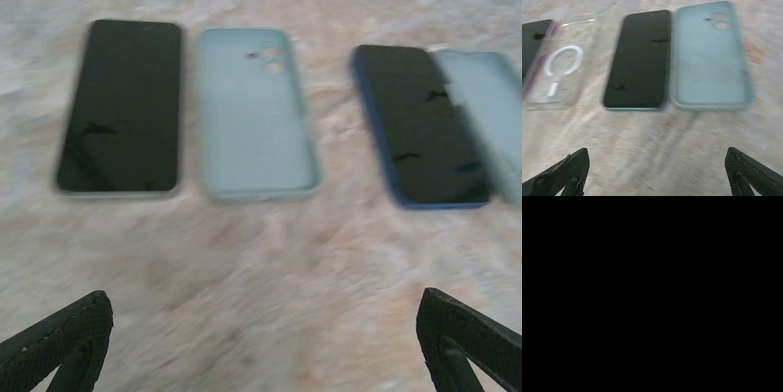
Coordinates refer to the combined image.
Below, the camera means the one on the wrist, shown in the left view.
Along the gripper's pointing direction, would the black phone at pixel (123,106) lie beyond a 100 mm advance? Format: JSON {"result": true}
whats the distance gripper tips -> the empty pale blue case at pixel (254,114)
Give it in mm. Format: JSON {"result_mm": 152}
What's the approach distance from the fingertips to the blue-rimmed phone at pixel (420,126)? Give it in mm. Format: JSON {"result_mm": 157}
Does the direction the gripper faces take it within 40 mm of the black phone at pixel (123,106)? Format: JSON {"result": false}
